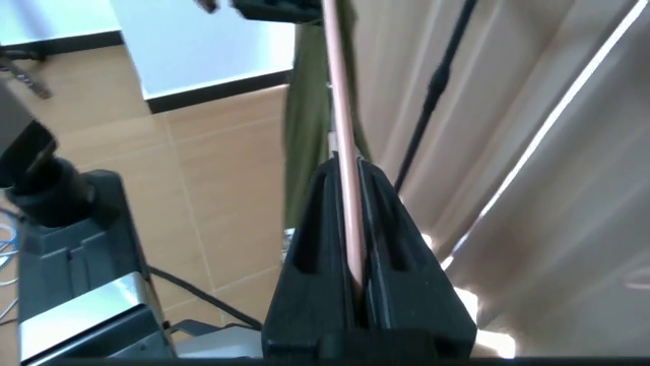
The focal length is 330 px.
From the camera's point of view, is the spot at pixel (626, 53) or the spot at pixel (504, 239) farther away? the spot at pixel (504, 239)
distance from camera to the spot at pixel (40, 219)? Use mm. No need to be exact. about 444 millimeters
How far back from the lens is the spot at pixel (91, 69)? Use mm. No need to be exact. about 2000 millimeters
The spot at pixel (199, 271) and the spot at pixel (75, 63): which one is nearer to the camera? the spot at pixel (199, 271)
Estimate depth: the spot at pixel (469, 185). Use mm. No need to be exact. about 947 millimeters
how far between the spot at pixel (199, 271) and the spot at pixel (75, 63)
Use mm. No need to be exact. about 1744 millimeters
